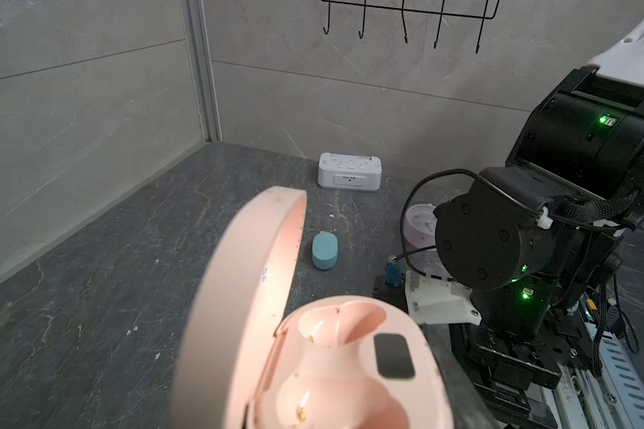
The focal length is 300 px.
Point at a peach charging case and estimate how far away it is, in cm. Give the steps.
Location: (289, 376)
Edge pixels: (186, 324), (416, 324)
Span in the image = 416 - 186 = 230 px
True span: about 5.4 cm
Distance from the camera = focal length * true span / span in the image = 300 * 5.4 / 230 = 7.0 cm
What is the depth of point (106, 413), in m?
0.302
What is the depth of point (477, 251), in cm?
18.3
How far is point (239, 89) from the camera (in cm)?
79.0
